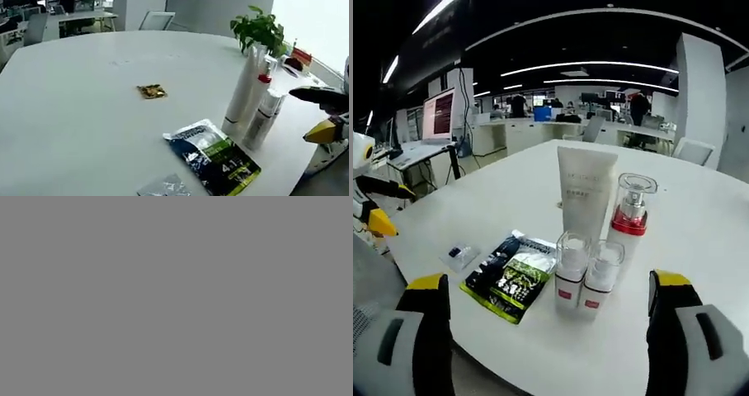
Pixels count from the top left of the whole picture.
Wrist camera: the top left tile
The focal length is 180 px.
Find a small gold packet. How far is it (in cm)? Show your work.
Pixel: (150, 92)
Edge pixels: (140, 93), (164, 90)
Span in the image = √((164 − 140)² + (93 − 90)²) = 24 px
True span ≈ 6.3 cm
Distance = focal length × true span / span in the image = 180 × 6.3 / 24 = 47.2 cm
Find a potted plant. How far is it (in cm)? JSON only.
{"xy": [260, 29], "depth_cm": 78.9}
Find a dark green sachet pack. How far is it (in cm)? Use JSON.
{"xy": [213, 159], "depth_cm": 28.9}
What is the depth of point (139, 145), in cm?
30.5
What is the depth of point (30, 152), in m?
0.262
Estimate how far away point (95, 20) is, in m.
2.877
